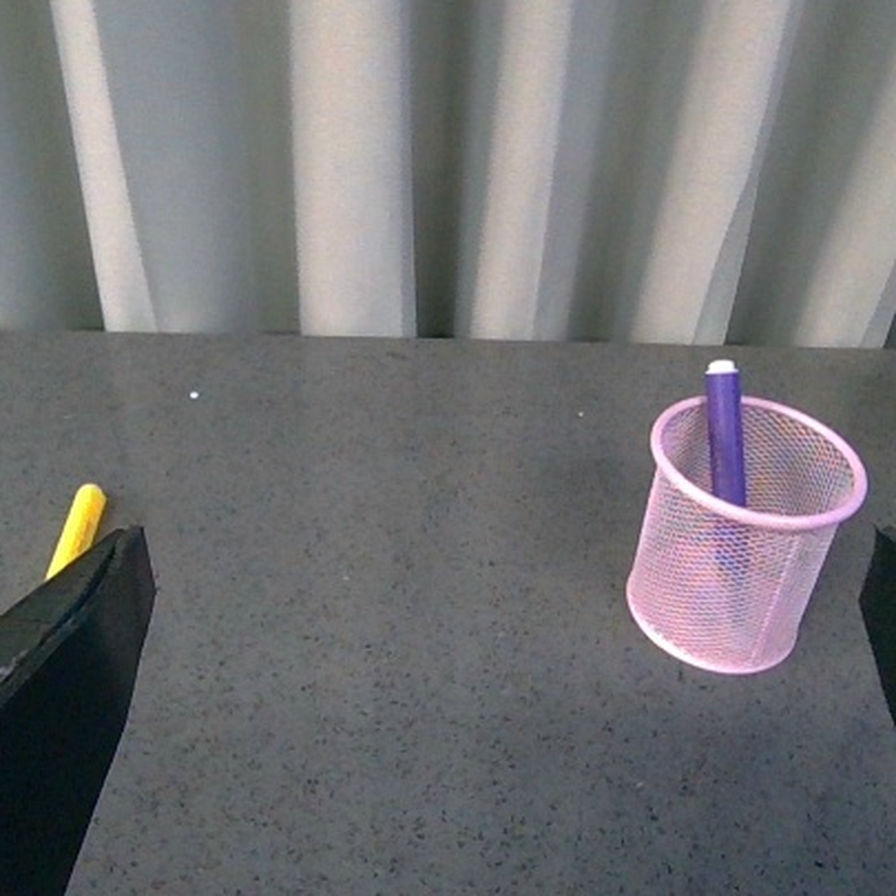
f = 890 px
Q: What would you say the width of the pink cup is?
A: approximately 7.6 cm
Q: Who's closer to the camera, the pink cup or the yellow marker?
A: the pink cup
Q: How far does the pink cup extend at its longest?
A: approximately 12.5 cm
